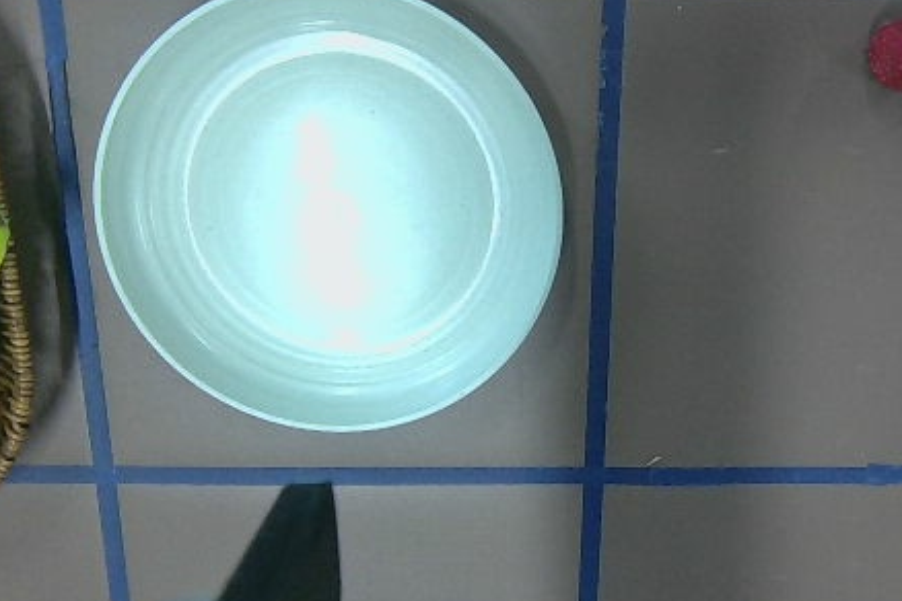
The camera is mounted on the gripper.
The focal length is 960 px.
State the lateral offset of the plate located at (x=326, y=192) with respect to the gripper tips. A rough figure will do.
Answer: About 12 cm to the left, I think.
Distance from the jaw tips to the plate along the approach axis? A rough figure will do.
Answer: Roughly 27 cm ahead of the tips.
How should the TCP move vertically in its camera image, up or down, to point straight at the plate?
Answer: Up from the camera's view.
